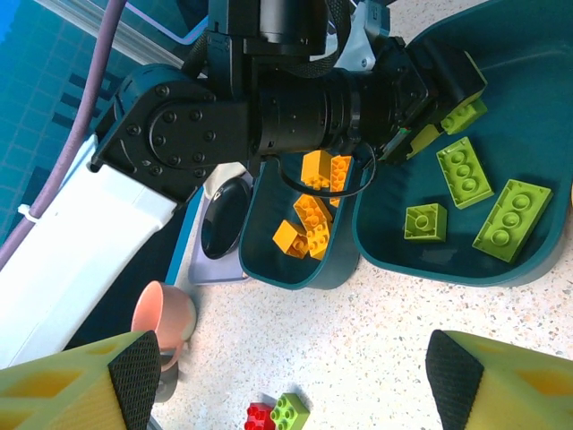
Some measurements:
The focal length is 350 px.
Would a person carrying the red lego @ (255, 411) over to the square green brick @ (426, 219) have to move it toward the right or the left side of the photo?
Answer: Right.
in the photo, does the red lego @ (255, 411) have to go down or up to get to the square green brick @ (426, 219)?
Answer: Up.
